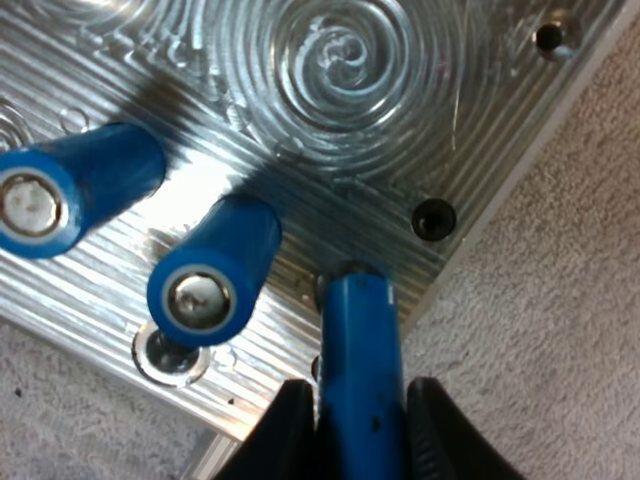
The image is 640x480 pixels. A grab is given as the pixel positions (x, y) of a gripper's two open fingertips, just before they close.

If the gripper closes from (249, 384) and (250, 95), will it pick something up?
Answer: Yes

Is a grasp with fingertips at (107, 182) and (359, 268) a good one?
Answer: No

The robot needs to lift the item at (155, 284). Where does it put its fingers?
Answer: [[153, 242], [304, 257]]

